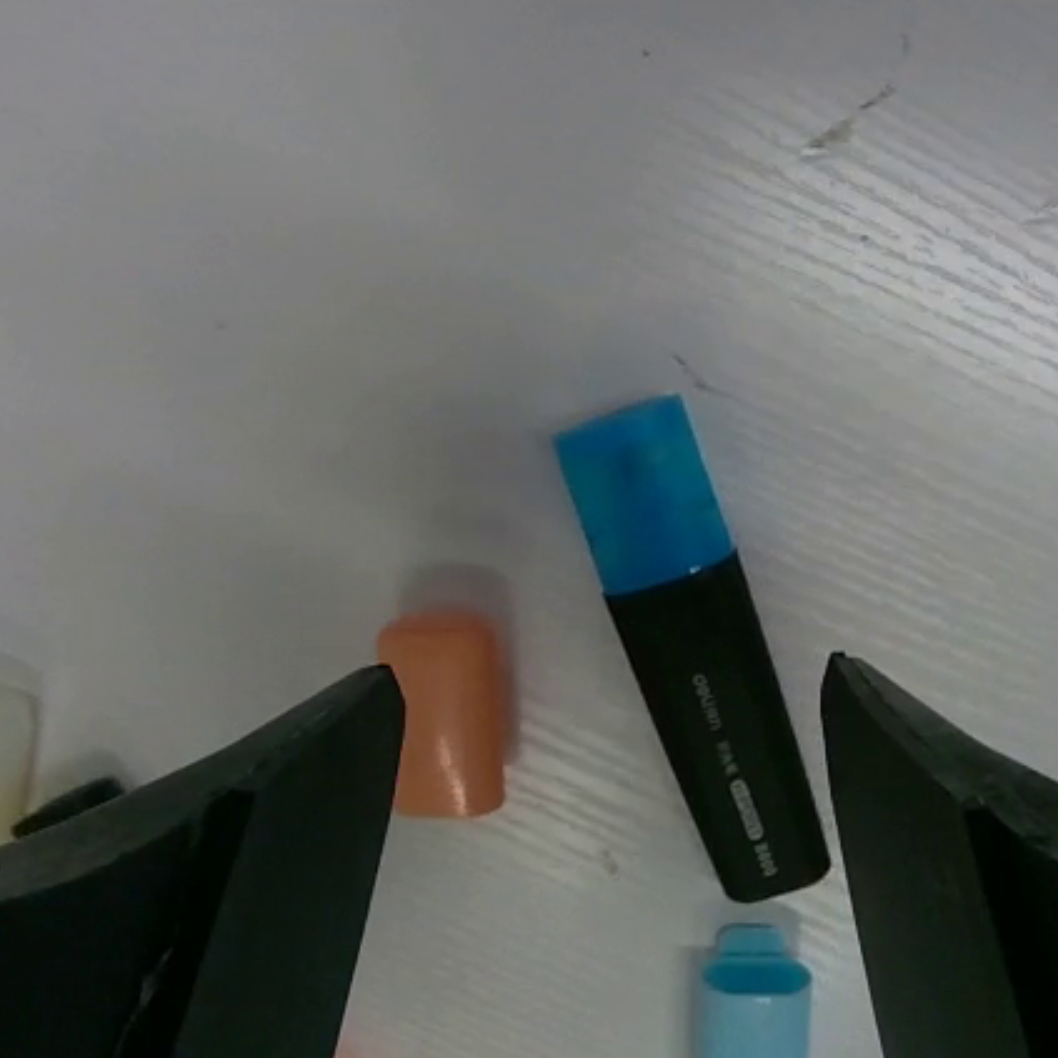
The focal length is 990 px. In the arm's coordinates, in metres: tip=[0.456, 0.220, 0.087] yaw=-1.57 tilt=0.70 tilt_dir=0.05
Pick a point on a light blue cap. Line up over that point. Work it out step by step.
Light blue cap: pixel (744, 1034)
Spot straight below the gripper: (626, 617)
Gap right in the picture ~ 0.023 m
Gap up in the picture ~ -0.091 m
Picture right, in the arm's axes = (cos(yaw), sin(yaw)) = (cos(-1.57), sin(-1.57)) = (0.001, -1.000)
Picture up, in the arm's axes = (-sin(yaw), cos(yaw)) = (1.000, 0.001)
Move = gap right * picture right + gap up * picture up = 0.023 * (0.001, -1.000) + (-0.091) * (1.000, 0.001) = (-0.091, -0.023) m
New position = tip + move = (0.456, 0.220) + (-0.091, -0.023) = (0.365, 0.197) m
Distance to move = sqrt((-0.091)**2 + (-0.023)**2) = 0.094 m
Lined up before moving (within 0.02 m)? 0.094 >= 0.02, so no
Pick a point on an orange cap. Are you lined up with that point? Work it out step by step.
Orange cap: pixel (446, 714)
Spot straight below the gripper: (626, 617)
Gap right in the picture ~ -0.035 m
Gap up in the picture ~ -0.018 m
Picture right, in the arm's axes = (cos(yaw), sin(yaw)) = (cos(-1.57), sin(-1.57)) = (0.001, -1.000)
Picture up, in the arm's axes = (-sin(yaw), cos(yaw)) = (1.000, 0.001)
Move = gap right * picture right + gap up * picture up = -0.035 * (0.001, -1.000) + (-0.018) * (1.000, 0.001) = (-0.018, 0.035) m
New position = tip + move = (0.456, 0.220) + (-0.018, 0.035) = (0.438, 0.255) m
Distance to move = sqrt((-0.018)**2 + 0.035**2) = 0.039 m
Lined up (within 0.02 m)? 0.039 >= 0.02, so no
